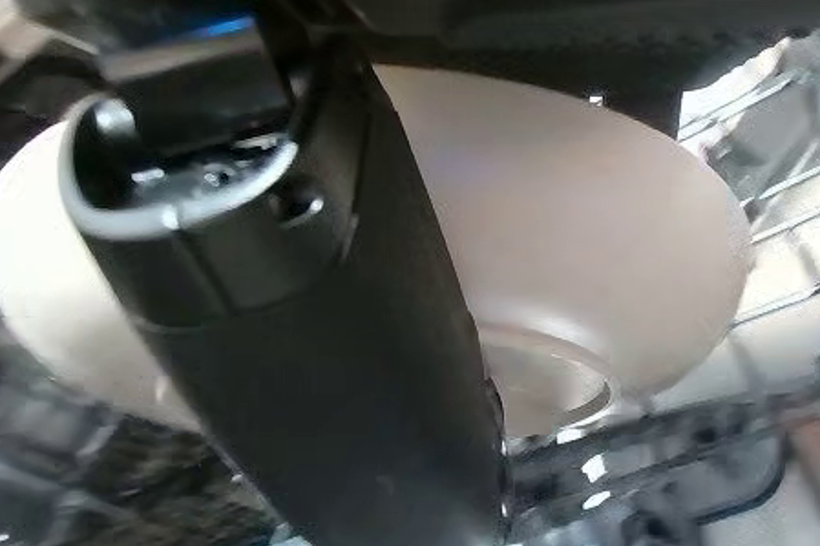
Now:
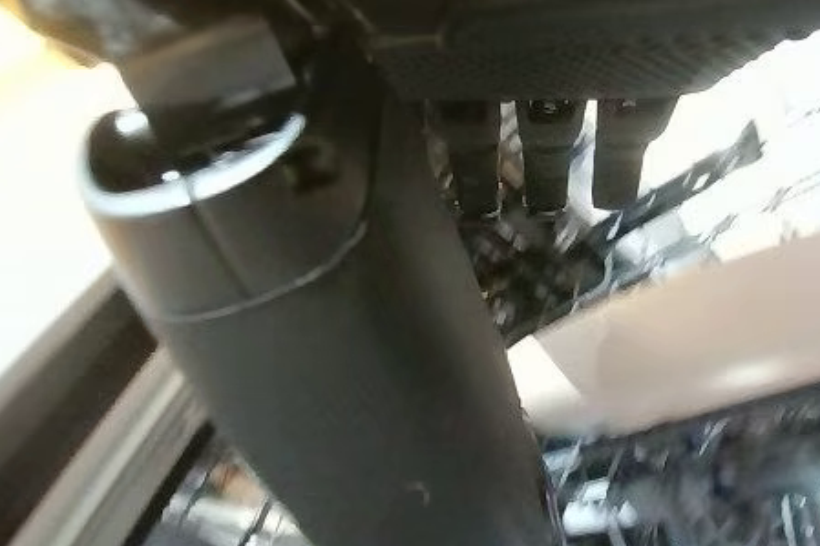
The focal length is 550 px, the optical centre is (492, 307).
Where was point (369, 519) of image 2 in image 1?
on the gripper
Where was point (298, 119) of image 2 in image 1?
moved
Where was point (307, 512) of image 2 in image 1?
on the gripper
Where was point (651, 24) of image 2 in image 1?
on the gripper
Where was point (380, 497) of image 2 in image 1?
on the gripper
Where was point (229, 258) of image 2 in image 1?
on the gripper
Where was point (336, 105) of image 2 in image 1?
on the gripper
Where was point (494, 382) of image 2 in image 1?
on the gripper
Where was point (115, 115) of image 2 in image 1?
on the gripper
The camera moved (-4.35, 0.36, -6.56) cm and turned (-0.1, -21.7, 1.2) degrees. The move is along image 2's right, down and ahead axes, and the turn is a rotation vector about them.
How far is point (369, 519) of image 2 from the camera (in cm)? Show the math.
In image 1: it moves with the camera, so can't triangulate
Estimated depth ≈ 7.6 cm
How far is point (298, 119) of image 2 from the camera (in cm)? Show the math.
In image 1: it moved, so can't triangulate
Estimated depth ≈ 5.0 cm
